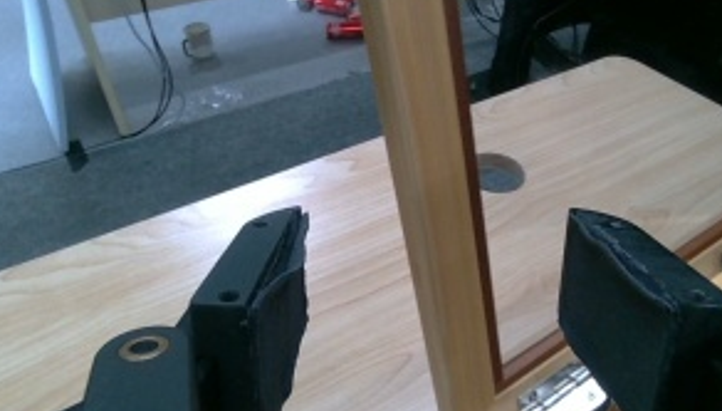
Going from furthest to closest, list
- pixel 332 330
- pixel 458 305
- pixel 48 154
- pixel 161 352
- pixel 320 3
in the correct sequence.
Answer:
pixel 320 3 > pixel 48 154 > pixel 332 330 > pixel 458 305 > pixel 161 352

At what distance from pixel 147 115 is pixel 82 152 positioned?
0.223 metres

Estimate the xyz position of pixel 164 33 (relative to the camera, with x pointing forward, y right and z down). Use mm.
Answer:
(2063, -733, -643)

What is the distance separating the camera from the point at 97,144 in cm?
156.1

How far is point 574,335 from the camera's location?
9.5cm

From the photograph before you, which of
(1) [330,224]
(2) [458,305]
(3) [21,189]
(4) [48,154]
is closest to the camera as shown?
(2) [458,305]

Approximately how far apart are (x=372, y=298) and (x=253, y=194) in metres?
0.131

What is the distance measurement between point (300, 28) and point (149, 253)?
1.896 meters

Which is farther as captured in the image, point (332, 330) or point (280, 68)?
point (280, 68)

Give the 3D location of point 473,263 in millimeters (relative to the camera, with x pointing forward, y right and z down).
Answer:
(169, 36, 19)

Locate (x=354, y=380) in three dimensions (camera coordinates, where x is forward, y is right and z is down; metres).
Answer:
(0.292, -0.003, 0.096)

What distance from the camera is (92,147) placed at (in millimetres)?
1554

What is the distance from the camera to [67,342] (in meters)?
0.312

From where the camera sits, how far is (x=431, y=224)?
15.7 centimetres

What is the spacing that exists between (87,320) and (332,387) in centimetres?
15.3

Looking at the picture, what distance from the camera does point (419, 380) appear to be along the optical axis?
29.1cm

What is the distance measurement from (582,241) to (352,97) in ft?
5.566

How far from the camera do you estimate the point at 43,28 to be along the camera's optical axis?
1401 millimetres

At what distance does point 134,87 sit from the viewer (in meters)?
1.780

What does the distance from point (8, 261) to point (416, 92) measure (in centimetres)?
137.3

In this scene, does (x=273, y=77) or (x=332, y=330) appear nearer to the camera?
(x=332, y=330)

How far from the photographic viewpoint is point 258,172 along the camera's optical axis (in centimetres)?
146.8

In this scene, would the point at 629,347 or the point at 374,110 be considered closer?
the point at 629,347
